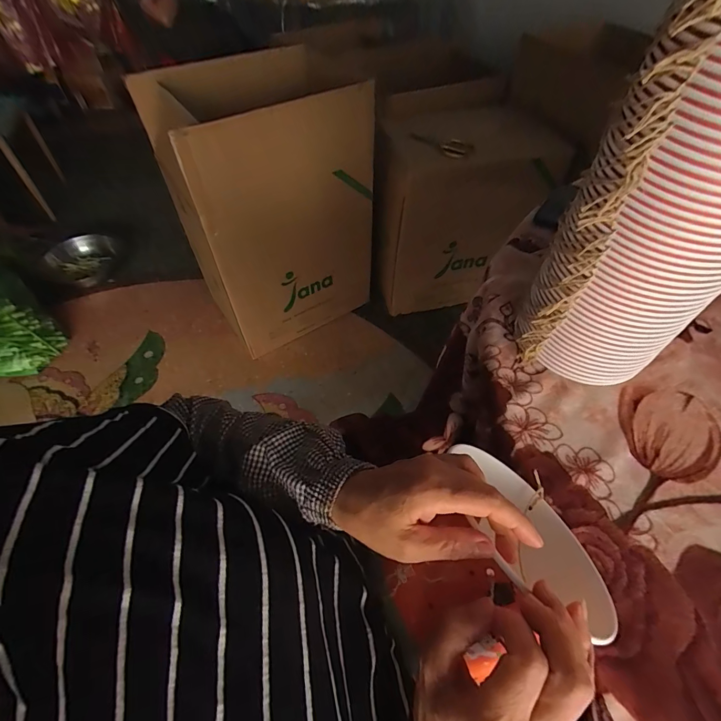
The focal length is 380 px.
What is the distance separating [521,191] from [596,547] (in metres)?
1.204

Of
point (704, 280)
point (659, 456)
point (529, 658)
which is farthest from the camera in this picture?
point (659, 456)

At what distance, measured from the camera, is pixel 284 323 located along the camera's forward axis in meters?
1.385

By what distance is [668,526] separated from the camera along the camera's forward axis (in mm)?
364

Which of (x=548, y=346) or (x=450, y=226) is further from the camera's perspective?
(x=450, y=226)

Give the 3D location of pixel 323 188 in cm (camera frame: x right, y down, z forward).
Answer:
(-10.9, -51.3, 112.1)

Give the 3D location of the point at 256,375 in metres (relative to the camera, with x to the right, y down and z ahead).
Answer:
(-0.408, 0.059, 1.475)

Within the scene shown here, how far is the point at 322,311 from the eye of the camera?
1465 millimetres

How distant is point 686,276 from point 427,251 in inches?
43.55

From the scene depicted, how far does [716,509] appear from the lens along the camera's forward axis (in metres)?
0.374

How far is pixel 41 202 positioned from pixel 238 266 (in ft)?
3.876

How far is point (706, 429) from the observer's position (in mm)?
427

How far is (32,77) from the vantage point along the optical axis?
1.793 metres

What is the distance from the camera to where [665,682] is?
0.958 ft

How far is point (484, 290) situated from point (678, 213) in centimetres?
28.3

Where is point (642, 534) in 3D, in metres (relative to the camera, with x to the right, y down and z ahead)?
(0.270, 0.167, 0.360)

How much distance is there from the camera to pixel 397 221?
134.1 cm

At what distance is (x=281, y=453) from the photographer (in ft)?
1.044

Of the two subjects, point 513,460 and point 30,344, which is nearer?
point 513,460

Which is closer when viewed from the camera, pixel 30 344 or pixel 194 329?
pixel 30 344

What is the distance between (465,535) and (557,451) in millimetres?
221

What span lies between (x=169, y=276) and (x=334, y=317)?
750 millimetres

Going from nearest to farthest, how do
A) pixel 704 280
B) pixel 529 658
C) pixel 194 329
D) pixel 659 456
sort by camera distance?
pixel 529 658
pixel 704 280
pixel 659 456
pixel 194 329
